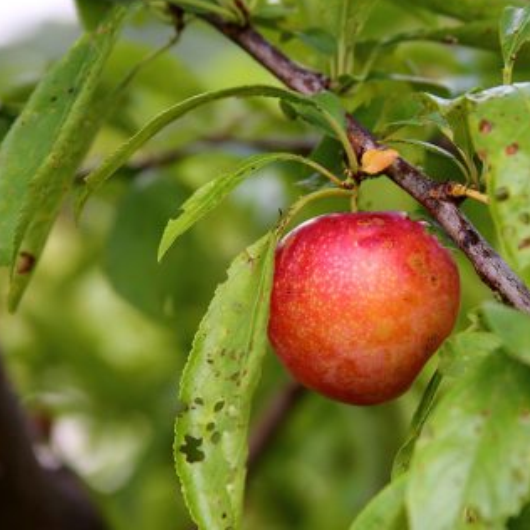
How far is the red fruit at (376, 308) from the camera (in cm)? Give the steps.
Edges: (363, 211), (363, 405)
Real size ≈ 4.6 cm
Size in pixels = 405 - 211 = 194 px
Focal length ≈ 3300 px
Distance = focal length × real size / size in pixels = 3300 × 4.6 / 194 = 78.2 cm
